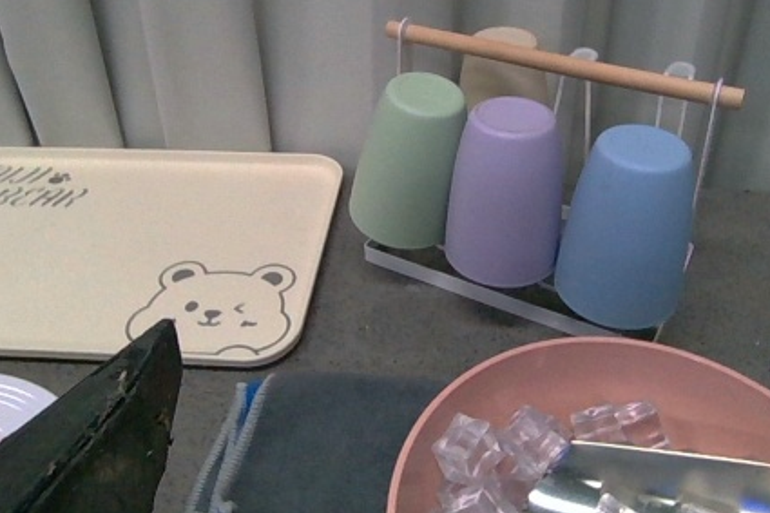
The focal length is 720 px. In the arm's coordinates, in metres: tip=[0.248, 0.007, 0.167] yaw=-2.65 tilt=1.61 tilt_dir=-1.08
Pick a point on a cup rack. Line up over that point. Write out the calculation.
Cup rack: pixel (537, 303)
Going straight down, the gripper lands: below the image
Error right in the image ≈ 0.080 m
Error up in the image ≈ 0.349 m
Image right, in the arm's axes = (cos(yaw), sin(yaw)) = (cos(-2.65), sin(-2.65)) = (-0.882, -0.472)
Image up, in the arm's axes = (-sin(yaw), cos(yaw)) = (0.472, -0.882)
Move = error right * image right + error up * image up = 0.080 * (-0.882, -0.472) + 0.349 * (0.472, -0.882) = (0.094, -0.346) m
Goal = tip + move = (0.248, 0.007) + (0.094, -0.346) = (0.342, -0.339) m
Distance to move = sqrt(0.094^2 + (-0.346)^2) = 0.359 m
Already lined up (within 0.02 m)? 0.359 >= 0.02, so no
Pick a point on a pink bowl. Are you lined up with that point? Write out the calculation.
Pink bowl: pixel (714, 412)
Going straight down, the gripper lands: below the image
Error right in the image ≈ 0.136 m
Error up in the image ≈ 0.177 m
Image right, in the arm's axes = (cos(yaw), sin(yaw)) = (cos(-2.65), sin(-2.65)) = (-0.882, -0.472)
Image up, in the arm's axes = (-sin(yaw), cos(yaw)) = (0.472, -0.882)
Move = error right * image right + error up * image up = 0.136 * (-0.882, -0.472) + 0.177 * (0.472, -0.882) = (-0.036, -0.220) m
Goal = tip + move = (0.248, 0.007) + (-0.036, -0.220) = (0.212, -0.213) m
Distance to move = sqrt((-0.036)^2 + (-0.220)^2) = 0.223 m
Lined up (within 0.02 m)? 0.223 >= 0.02, so no
